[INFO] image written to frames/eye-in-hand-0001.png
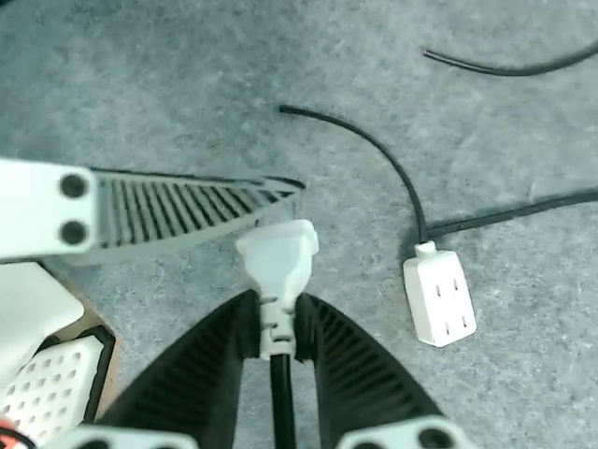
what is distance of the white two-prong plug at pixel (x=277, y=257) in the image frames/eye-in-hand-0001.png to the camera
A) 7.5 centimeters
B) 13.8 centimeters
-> B)
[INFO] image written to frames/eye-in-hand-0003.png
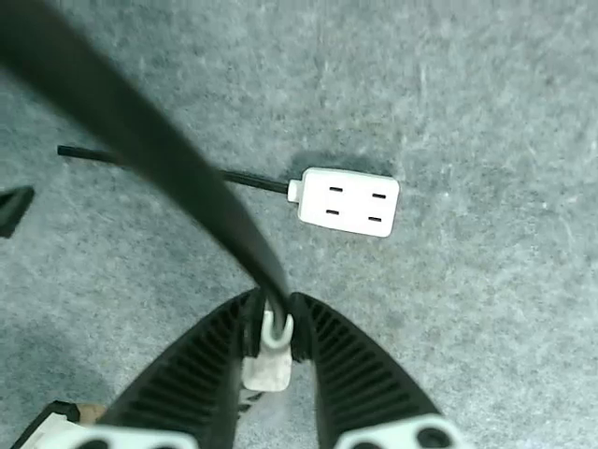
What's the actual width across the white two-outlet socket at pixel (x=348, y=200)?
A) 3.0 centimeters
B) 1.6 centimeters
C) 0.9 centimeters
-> A)
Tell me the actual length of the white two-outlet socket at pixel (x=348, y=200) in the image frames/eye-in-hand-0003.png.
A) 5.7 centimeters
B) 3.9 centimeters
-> A)
